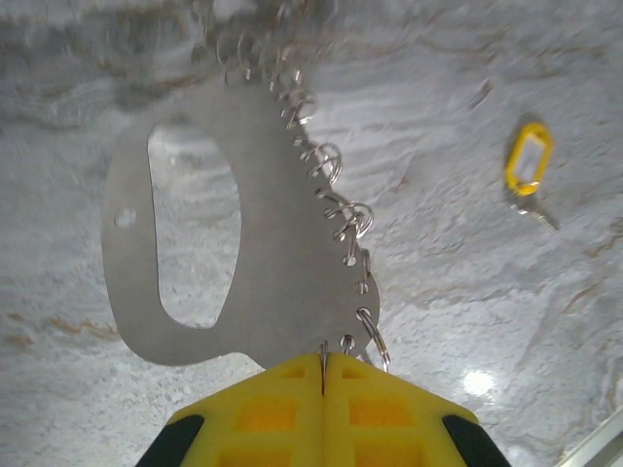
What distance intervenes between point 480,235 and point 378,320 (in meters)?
0.076

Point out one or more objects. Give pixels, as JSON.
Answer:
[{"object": "keyring", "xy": [282, 253]}]

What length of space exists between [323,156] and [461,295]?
0.102 metres

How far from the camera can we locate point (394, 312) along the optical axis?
0.189 m

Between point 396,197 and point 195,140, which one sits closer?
point 195,140

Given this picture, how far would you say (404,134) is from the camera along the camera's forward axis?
206 mm

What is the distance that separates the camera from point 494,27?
234 millimetres

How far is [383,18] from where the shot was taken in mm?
214

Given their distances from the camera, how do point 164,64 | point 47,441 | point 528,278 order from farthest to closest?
1. point 528,278
2. point 164,64
3. point 47,441

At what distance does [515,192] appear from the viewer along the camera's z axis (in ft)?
0.706

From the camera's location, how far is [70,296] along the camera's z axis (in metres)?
0.155

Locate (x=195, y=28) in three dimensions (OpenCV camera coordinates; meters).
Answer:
(-0.059, -0.101, 0.186)

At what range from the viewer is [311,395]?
0.071 m

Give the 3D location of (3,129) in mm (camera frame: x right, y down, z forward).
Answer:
(-131, -44, 159)

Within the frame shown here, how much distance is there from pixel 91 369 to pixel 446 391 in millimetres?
162

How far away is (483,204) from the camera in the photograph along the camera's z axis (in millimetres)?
211

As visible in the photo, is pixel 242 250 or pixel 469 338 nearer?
pixel 242 250
